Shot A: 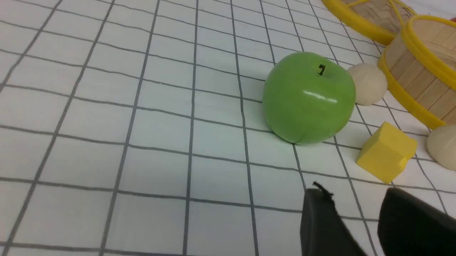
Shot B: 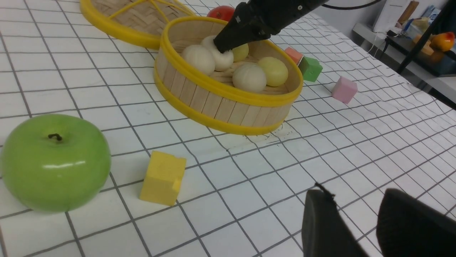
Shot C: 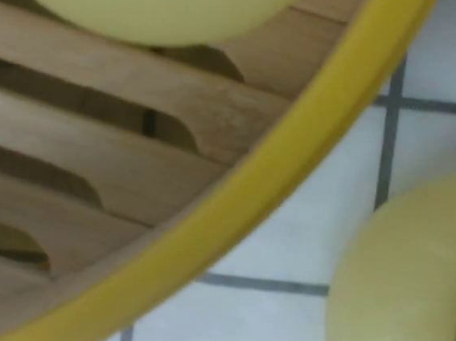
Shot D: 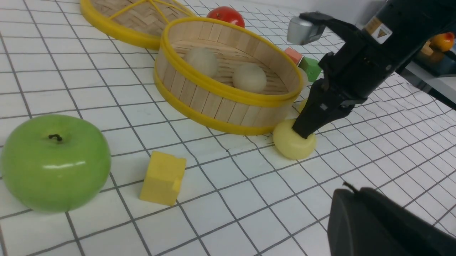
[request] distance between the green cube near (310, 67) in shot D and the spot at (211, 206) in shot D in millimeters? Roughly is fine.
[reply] I get 394 mm.
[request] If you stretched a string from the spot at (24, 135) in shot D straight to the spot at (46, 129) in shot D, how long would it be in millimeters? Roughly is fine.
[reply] The distance is about 15 mm.
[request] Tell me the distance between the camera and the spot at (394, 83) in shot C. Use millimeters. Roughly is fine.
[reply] About 150 mm.
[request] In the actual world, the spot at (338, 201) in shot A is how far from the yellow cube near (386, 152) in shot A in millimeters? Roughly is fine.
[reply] It's about 64 mm.
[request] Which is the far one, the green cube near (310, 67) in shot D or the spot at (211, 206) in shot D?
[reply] That's the green cube near (310, 67) in shot D.
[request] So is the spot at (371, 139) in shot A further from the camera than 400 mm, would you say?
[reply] no
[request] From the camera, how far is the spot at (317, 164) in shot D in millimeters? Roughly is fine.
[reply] The depth is 450 mm.
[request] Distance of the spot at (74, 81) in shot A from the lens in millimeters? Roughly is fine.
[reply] About 266 mm.
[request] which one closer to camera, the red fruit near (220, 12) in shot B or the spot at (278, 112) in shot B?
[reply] Going with the spot at (278, 112) in shot B.
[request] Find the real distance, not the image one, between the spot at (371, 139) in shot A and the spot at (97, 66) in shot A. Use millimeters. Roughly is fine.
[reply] Straight line: 256 mm.
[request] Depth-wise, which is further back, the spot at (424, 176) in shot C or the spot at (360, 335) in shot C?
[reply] The more distant is the spot at (424, 176) in shot C.
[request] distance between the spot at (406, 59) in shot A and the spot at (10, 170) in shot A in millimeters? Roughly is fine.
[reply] Close to 420 mm.
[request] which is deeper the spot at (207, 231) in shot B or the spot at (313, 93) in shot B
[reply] the spot at (313, 93) in shot B
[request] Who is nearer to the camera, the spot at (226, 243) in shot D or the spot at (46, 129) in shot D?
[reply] It's the spot at (46, 129) in shot D.
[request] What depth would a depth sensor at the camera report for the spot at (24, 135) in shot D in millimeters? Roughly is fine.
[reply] It's 237 mm away.
